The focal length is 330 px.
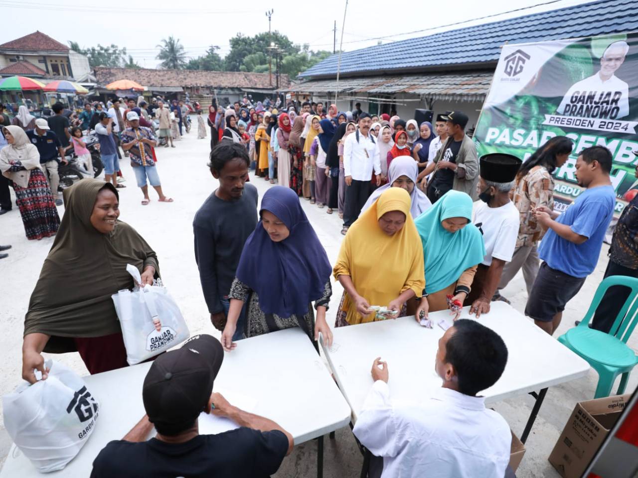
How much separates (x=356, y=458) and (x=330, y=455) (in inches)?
6.6

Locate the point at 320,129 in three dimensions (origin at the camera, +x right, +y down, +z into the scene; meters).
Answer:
(0.03, -2.19, 6.57)

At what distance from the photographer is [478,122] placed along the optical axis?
6.39m

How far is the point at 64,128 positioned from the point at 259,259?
28.2 feet

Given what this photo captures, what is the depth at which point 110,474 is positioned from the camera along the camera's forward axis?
90 cm

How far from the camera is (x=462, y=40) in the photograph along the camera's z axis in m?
9.53

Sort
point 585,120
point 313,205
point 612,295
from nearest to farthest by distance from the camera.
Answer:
point 612,295 < point 585,120 < point 313,205

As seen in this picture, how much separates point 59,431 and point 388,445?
116 centimetres

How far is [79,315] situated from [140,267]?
0.39m

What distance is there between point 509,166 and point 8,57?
154 ft

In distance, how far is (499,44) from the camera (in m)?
7.93

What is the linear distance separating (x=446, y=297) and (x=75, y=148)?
8456 mm

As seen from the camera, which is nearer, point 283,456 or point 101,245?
point 283,456

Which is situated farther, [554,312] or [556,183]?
[556,183]

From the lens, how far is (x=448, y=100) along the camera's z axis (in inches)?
323

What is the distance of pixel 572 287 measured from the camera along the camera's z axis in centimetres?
258

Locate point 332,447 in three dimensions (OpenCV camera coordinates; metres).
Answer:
(0.09, 1.38, 2.16)

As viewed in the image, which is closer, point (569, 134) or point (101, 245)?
point (101, 245)

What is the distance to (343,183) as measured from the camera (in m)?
6.09

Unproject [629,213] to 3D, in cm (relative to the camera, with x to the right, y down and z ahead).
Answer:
(248, -20, 261)

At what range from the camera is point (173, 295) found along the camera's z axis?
3.79 metres

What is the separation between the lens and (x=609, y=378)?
2.21 metres

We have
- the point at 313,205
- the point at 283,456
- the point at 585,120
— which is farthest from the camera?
the point at 313,205
